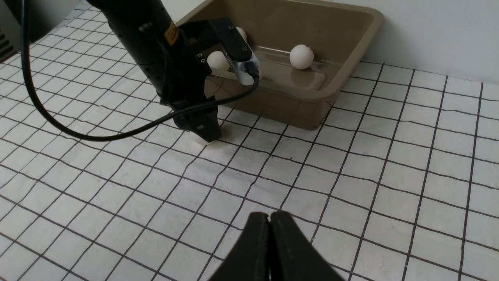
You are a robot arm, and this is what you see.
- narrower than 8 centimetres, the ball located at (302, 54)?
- Yep.
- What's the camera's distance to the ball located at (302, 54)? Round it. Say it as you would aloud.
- Fifty-nine centimetres.
